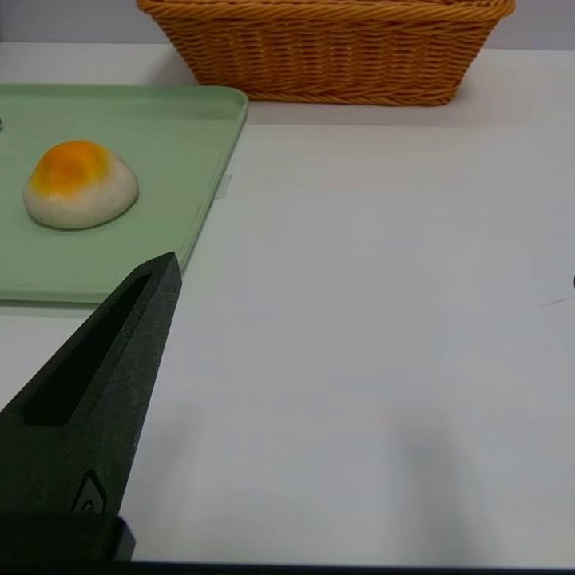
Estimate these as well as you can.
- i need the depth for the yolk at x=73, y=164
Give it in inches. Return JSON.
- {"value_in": 11.7}
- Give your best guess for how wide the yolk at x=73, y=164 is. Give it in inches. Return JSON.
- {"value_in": 1.6}
